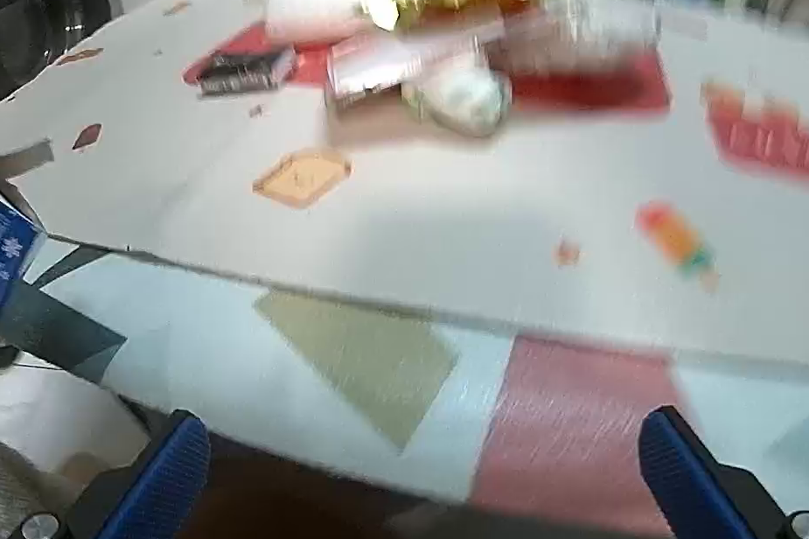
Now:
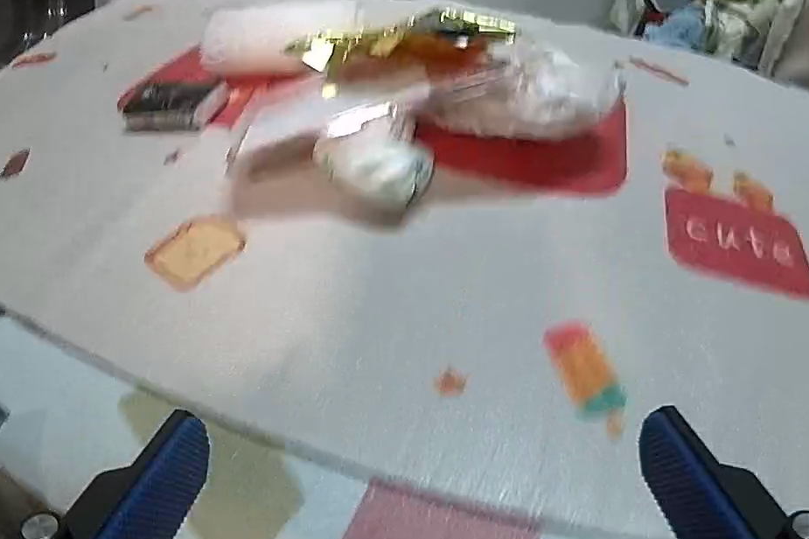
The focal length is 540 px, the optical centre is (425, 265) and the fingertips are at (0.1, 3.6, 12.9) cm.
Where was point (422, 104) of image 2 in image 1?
[494, 44]
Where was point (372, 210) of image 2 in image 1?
[461, 134]
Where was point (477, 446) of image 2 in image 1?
[602, 300]
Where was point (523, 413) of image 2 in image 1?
[634, 273]
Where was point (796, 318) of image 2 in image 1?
out of view
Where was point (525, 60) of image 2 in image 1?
[575, 6]
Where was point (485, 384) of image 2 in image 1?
[596, 254]
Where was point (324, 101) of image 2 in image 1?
[402, 48]
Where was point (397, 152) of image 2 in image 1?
[483, 81]
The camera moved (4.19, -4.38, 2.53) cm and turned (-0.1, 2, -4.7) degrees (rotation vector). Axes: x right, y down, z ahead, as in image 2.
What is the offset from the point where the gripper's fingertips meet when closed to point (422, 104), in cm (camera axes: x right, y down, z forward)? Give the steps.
Match in image 1: (494, 44)
Lens distortion: too large to triangulate
Depth by eye ≈ 25.2 cm
Right of the camera ≈ -0.1 cm
Down from the camera ≈ -7.8 cm
From the fingertips = (right, down, depth) − fingertips = (-0.1, -7.8, 25.2) − (0.1, 3.6, 12.9) = (-0.2, -11.4, 12.3) cm
Between the fingers? no
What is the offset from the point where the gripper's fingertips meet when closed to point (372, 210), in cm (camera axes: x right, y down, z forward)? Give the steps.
Match in image 1: (461, 134)
Lens distortion: small
Corrected for the turn = (461, 134) rotated by (0.1, -2, 4.7) degrees = (453, 136)
Parallax in x = 453 − 372 = 81 px
Pixels from centre = 453 − 425 = 28 px
Depth = (focal length × move right − pixels from centre × move ahead) / parallax = (540 × 4.19 − 28 × 2.53) / 81 = (2262.6 − 70.84) / 81 = 2191.76 / 81 = 27.1 cm
Right of the camera = (x − centre x) × depth / focal length = (372 − 425) × 27.1 / 540 = -2.7 cm
Down from the camera = (y − centre y) × depth / focal length = (210 − 265) × 27.1 / 540 = -2.8 cm
From the fingertips = (right, down, depth) − fingertips = (-2.7, -2.8, 27.1) − (0.1, 3.6, 12.9) = (-2.8, -6.4, 14.2) cm
Between the fingers? no
